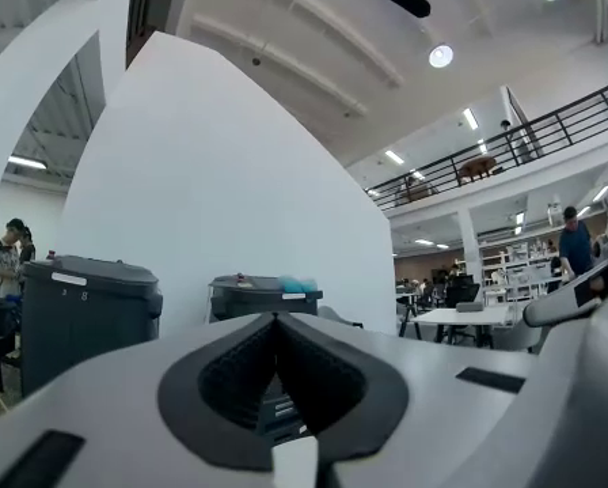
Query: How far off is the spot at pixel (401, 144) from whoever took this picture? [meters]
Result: 5.482 meters.
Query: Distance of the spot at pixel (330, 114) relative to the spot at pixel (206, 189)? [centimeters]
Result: 585.8 centimeters.
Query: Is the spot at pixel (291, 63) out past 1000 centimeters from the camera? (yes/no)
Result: No.
